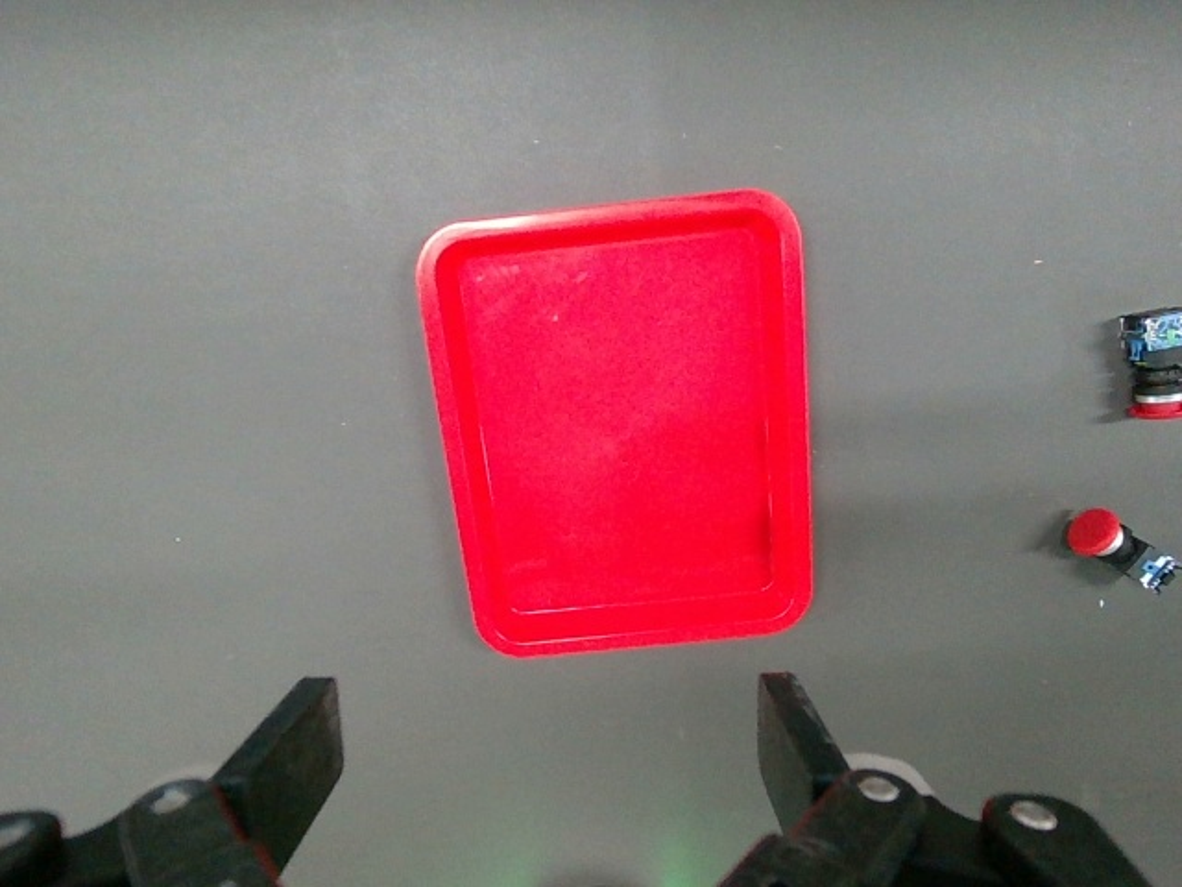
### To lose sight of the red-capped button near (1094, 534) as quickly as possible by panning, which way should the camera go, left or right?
left

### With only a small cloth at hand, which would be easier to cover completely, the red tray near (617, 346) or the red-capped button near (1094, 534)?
the red-capped button

